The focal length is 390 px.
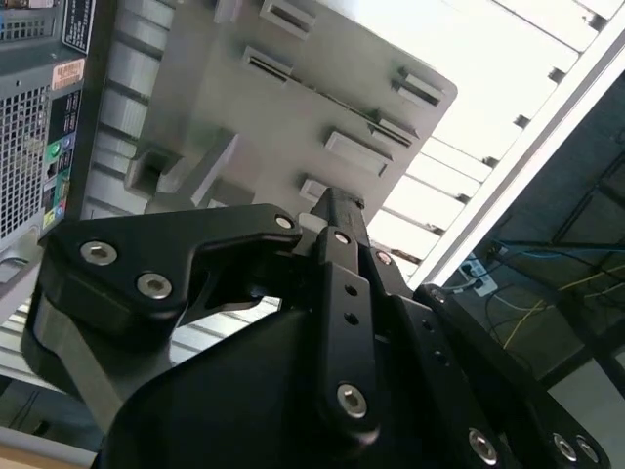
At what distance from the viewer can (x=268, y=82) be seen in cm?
30.2

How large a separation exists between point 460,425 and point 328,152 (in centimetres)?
27.8

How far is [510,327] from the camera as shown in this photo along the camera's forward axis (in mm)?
1511

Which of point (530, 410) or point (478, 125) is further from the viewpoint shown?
point (478, 125)

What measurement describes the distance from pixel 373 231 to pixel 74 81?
0.277 m

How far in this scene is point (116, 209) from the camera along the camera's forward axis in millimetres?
378

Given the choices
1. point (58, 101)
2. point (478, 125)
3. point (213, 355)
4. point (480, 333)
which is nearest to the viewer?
point (213, 355)

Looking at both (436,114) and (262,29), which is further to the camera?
(436,114)

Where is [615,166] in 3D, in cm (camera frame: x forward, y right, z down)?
(113.4, 90.4, -19.3)

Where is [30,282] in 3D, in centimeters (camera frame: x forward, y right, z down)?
(31.6, -23.2, 4.2)

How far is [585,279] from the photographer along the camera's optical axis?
135.5 centimetres

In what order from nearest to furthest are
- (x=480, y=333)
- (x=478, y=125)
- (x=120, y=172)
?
1. (x=480, y=333)
2. (x=478, y=125)
3. (x=120, y=172)

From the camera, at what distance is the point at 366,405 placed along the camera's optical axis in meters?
0.067

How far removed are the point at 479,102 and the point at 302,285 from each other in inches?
10.64

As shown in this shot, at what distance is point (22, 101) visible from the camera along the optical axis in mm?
238

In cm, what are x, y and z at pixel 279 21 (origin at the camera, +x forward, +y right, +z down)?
(25.9, -2.1, -14.1)

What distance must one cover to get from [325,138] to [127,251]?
0.262 meters

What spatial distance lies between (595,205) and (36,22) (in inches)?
56.28

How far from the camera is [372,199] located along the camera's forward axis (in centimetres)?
35.2

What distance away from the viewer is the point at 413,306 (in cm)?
10.4

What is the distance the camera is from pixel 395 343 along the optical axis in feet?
0.314

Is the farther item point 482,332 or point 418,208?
point 418,208

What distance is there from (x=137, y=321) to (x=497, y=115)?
328 mm
